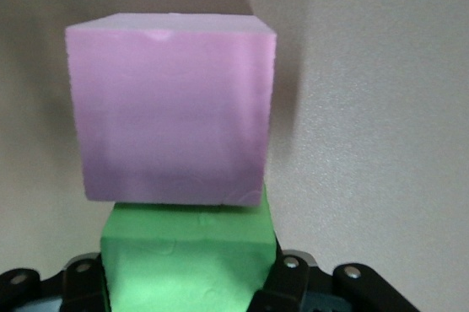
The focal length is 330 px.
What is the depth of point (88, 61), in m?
0.096
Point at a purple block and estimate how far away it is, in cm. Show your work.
Position in the image: (171, 88)
Endpoints: (73, 106), (269, 111)
Size in the image = √((269 − 73)² + (111 − 106)²) = 196 px
Physical size ≈ 6.1 cm
Distance = focal length × physical size ÷ size in the image = 330 × 6.1 ÷ 196 = 10.3 cm
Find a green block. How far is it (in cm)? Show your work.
Position in the image: (174, 257)
Endpoints: (103, 263), (275, 251)
Size in the image = √((275 − 103)² + (263 − 251)²) = 172 px
Physical size ≈ 5.6 cm
Distance = focal length × physical size ÷ size in the image = 330 × 5.6 ÷ 172 = 10.7 cm
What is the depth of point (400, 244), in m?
0.183
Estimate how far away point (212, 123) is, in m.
0.103
